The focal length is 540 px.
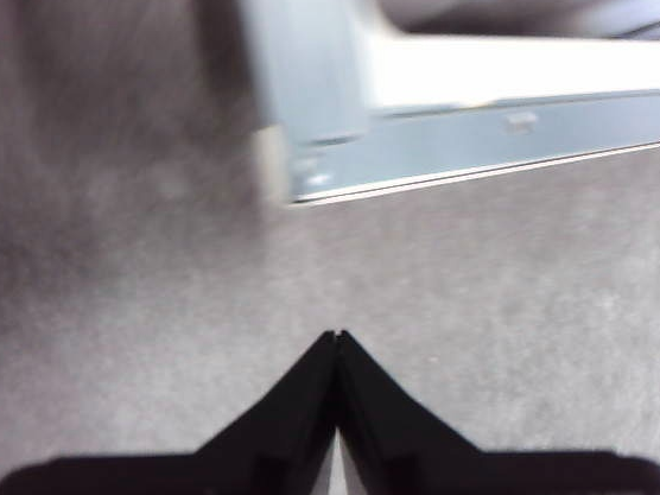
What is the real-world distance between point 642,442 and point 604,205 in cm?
14.9

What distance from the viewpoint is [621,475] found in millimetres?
54

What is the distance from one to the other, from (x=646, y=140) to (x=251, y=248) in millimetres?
150

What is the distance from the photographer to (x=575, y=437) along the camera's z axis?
27.5 cm

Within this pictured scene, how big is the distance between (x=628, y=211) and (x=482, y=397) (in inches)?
5.25

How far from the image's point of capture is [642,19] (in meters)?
0.271

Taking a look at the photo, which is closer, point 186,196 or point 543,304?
point 186,196

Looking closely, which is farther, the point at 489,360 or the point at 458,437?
the point at 489,360

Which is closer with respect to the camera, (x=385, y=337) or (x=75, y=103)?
(x=75, y=103)

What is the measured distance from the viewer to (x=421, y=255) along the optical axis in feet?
0.677

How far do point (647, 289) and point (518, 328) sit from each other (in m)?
0.112

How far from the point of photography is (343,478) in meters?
0.193

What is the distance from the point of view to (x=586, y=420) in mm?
280

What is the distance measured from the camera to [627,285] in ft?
0.951

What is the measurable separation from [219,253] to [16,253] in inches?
2.04

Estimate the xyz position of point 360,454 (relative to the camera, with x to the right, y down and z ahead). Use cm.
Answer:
(0.5, 3.5, 9.2)

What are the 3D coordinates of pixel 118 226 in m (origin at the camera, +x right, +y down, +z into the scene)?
(-0.057, -0.006, 0.145)

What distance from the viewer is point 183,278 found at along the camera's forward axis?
0.156m

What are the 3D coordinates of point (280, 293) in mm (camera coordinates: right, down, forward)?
(-16, 15, 174)

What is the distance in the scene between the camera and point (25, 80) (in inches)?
5.17

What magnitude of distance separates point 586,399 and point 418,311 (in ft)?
0.434

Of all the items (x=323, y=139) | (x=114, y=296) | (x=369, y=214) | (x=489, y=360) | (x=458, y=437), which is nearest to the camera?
(x=458, y=437)

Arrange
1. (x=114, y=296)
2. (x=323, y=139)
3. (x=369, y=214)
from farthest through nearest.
1. (x=369, y=214)
2. (x=114, y=296)
3. (x=323, y=139)
